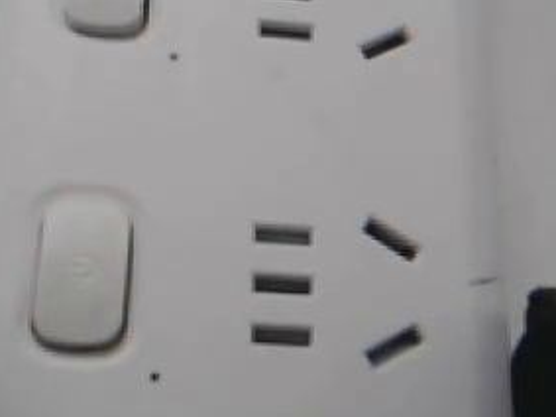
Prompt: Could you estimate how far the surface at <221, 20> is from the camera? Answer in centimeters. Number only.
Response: 12.7

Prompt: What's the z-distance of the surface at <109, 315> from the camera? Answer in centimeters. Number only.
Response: 11.4

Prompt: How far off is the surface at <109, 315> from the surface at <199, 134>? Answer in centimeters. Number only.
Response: 2.5

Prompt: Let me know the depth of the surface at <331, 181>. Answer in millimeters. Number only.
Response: 124

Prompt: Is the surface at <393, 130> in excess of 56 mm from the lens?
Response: yes

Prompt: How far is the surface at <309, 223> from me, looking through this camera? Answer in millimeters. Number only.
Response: 122

